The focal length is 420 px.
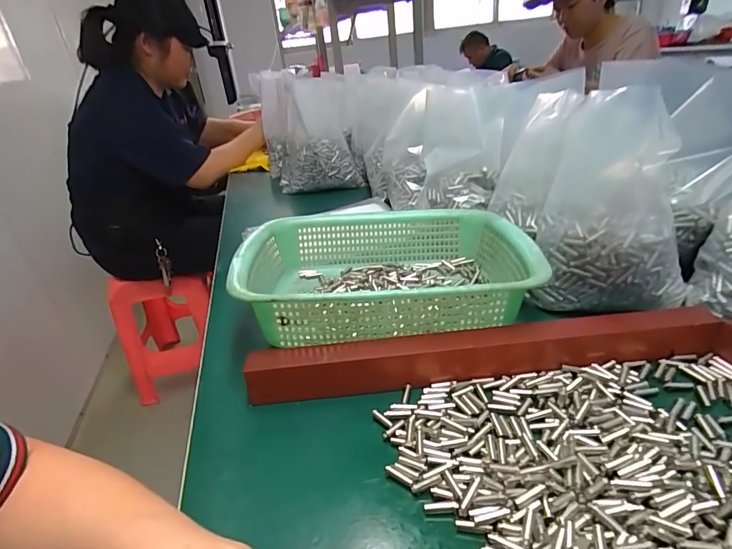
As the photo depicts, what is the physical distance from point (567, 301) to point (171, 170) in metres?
1.04

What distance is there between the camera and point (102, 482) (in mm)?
261

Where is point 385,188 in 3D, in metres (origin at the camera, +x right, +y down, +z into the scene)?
(0.038, -0.171, 0.828)

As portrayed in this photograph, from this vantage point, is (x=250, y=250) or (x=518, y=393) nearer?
(x=518, y=393)

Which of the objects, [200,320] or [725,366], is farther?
[200,320]

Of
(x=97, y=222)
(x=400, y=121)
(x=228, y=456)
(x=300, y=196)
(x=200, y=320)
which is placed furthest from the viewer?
(x=200, y=320)

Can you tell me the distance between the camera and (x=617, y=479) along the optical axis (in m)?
0.26

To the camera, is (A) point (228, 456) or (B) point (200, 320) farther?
(B) point (200, 320)

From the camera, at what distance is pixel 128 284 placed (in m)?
1.31

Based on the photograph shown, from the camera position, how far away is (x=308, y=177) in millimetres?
892

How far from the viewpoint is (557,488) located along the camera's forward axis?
25.7cm

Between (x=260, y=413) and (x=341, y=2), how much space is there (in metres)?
1.45

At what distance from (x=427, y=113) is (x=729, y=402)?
0.52 meters

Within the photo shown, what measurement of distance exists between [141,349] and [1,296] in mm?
428

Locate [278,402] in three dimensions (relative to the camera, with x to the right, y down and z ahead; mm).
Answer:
(-75, 109, 357)

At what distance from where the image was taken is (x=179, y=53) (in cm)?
106.0

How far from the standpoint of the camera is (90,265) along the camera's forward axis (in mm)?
1268

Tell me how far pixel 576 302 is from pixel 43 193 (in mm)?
1352

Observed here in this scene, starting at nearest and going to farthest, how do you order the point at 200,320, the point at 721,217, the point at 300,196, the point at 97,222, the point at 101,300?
the point at 721,217
the point at 300,196
the point at 97,222
the point at 101,300
the point at 200,320

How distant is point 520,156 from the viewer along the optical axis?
51.0 centimetres

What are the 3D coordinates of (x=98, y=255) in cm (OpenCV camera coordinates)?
(-80.2, -5.8, 125.0)

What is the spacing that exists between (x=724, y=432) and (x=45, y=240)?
152.3cm

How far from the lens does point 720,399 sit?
12.48 inches
